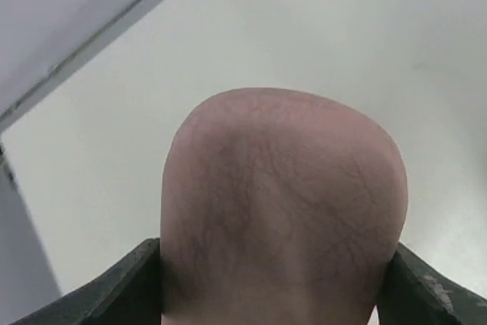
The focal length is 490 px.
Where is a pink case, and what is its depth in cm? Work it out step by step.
Pixel: (277, 259)
Edges: (160, 238), (376, 300)
Span in pixels = √((376 − 160)² + (300 − 238)²) = 225 px
True span ≈ 5.8 cm
Distance = focal length × true span / span in pixels = 490 × 5.8 / 225 = 12.6 cm
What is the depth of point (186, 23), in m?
0.380
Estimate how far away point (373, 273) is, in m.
0.122
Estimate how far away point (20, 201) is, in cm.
52.8
